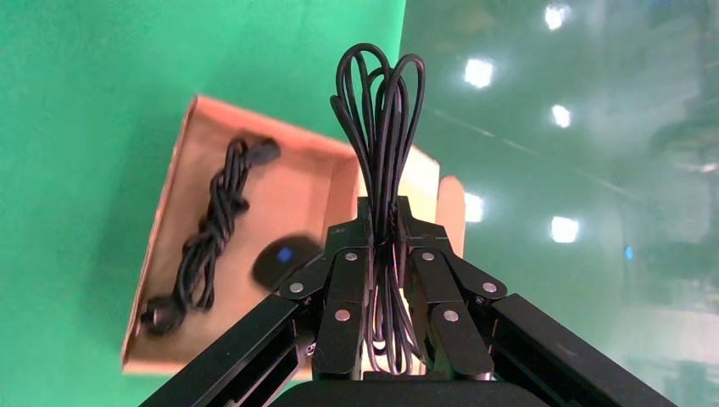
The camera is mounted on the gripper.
### What's the camera depth reading for point (64, 114) in cm? Digits only.
32

### Looking from the camera, how much further away is point (339, 190) than point (115, 241) in cm? Digits only.
10

### Guess how far the mouse at (284, 258) is from the lens. [cm] Digits only.
40

### distance camera point (267, 198)
[cm] Digits only.
40

### How far does point (339, 190) sit from the mouse at (284, 258) in cm? Digits only.
10

